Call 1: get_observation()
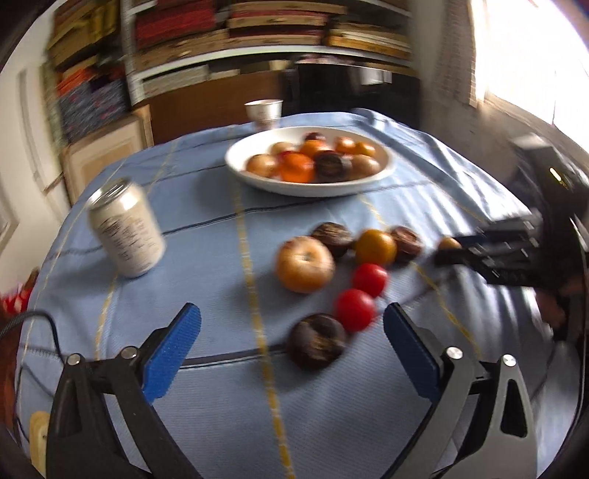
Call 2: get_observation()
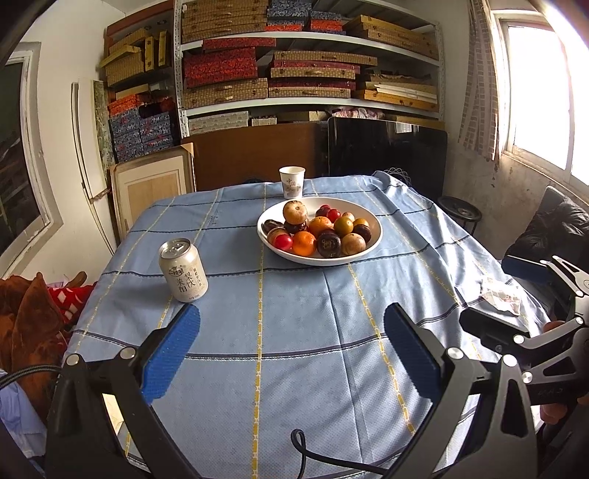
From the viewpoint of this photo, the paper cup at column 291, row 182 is twenty-four inches away.
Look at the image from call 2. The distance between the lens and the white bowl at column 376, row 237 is seventeen inches.
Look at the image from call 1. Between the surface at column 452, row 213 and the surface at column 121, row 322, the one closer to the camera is the surface at column 121, row 322.
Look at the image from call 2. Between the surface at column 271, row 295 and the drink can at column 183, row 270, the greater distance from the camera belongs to the surface at column 271, row 295.
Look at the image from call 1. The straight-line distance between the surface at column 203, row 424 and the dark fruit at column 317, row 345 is four inches.
